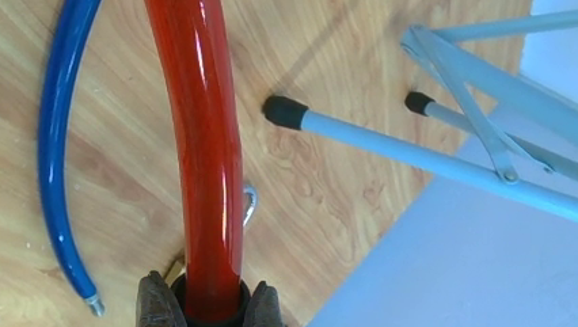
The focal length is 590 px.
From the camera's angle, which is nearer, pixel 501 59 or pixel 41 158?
pixel 41 158

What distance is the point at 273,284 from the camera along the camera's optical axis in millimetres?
606

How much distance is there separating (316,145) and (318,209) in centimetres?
10.4

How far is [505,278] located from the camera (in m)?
0.817

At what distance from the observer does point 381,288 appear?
0.846m

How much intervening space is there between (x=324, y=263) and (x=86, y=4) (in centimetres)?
50.6

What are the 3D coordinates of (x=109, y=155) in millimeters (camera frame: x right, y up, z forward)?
(-96, 4, 308)

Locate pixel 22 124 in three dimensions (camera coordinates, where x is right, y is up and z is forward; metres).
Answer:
(-0.119, 0.018, 0.254)

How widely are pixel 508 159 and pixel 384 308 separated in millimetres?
509

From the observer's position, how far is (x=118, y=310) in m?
0.401

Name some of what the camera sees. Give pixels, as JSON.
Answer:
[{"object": "red cable lock", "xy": [194, 73]}]

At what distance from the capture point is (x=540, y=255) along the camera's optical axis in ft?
2.691

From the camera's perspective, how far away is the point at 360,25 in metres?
0.438

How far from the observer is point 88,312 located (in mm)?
375

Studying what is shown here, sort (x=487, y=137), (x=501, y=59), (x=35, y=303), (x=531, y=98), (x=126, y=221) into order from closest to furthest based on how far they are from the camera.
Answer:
(x=35, y=303)
(x=126, y=221)
(x=487, y=137)
(x=531, y=98)
(x=501, y=59)

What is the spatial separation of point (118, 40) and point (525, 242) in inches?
27.89

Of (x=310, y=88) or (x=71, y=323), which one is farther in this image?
(x=310, y=88)

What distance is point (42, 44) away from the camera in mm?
241
